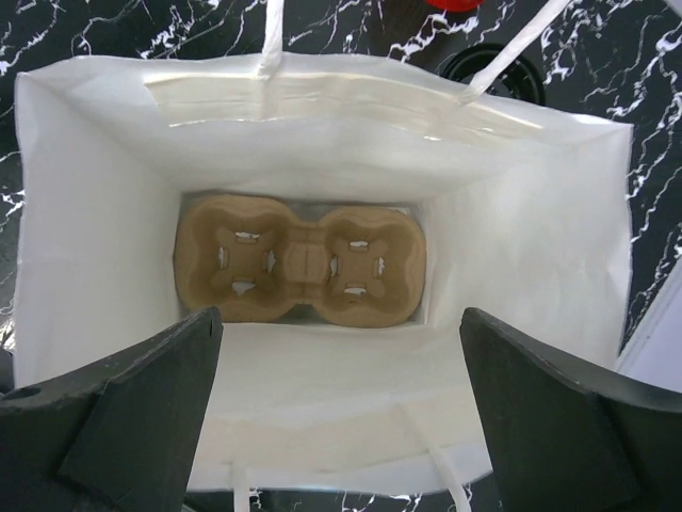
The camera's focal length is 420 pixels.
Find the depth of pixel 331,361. about 27.6cm
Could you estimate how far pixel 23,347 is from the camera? about 12.3cm
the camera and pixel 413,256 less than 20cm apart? no
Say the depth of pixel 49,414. about 6.2cm
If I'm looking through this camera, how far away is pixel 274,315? about 35.4cm
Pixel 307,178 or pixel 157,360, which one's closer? pixel 157,360
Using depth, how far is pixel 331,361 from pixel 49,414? about 22.1cm
